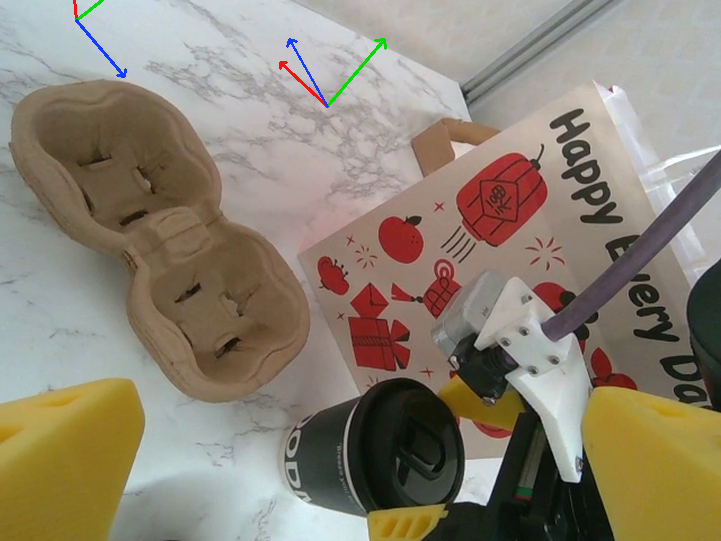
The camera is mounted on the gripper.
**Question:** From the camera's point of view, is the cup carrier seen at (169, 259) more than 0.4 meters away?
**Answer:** No

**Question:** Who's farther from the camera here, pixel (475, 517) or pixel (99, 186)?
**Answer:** Pixel (99, 186) is more distant.

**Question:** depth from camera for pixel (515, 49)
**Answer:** 0.761 meters.

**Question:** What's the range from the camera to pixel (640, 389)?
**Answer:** Pixel (640, 389) sits about 0.252 meters away.

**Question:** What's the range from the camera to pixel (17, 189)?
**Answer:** About 0.275 meters.

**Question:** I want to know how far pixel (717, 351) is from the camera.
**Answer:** 0.110 meters.

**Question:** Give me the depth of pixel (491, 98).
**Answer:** Somewhere near 0.826 meters.

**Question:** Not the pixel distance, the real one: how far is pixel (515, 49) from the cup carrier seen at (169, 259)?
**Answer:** Somewhere around 0.732 meters.

